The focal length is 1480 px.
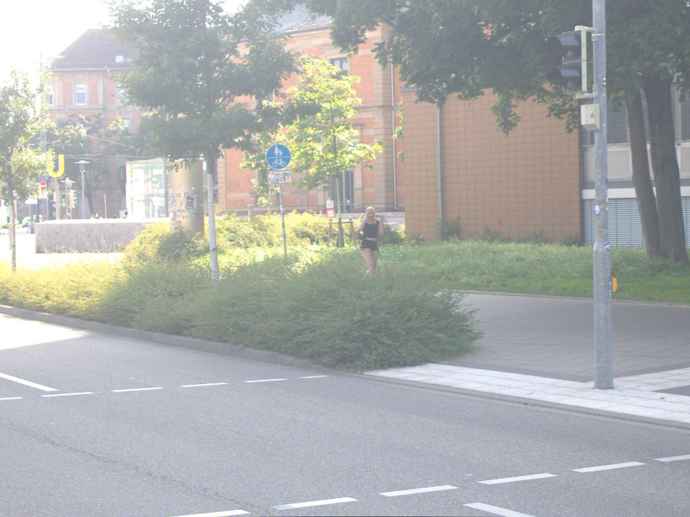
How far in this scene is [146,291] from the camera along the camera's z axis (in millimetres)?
21707

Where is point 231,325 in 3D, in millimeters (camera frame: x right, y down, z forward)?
(-1382, 813, 18023)

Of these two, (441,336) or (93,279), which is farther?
(93,279)

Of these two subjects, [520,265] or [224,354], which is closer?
[224,354]

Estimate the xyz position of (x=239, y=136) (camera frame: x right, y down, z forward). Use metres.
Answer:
(-1.38, -1.60, 19.45)

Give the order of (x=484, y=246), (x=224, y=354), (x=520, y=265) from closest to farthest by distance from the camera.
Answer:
(x=224, y=354) → (x=520, y=265) → (x=484, y=246)

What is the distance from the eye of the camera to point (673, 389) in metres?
13.1

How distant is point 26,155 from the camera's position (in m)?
31.6

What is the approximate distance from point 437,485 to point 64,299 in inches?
656

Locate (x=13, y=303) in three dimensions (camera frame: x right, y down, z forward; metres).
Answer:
(-6.39, 0.86, 28.51)

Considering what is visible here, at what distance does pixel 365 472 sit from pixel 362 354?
6113 mm

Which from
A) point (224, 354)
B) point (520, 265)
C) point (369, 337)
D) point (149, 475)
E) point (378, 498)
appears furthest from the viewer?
point (520, 265)

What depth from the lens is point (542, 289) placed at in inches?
961

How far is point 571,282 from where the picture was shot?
24.4 m

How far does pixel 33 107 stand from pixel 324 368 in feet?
51.4

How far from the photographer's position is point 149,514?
8.02 metres

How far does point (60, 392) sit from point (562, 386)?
4.73 m

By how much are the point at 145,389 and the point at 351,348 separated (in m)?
2.32

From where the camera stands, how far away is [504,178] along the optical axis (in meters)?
41.5

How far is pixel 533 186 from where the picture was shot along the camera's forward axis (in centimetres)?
4070

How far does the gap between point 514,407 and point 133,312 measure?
9977 mm

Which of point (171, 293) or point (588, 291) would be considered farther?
point (588, 291)

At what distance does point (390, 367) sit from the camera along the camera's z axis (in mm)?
15469
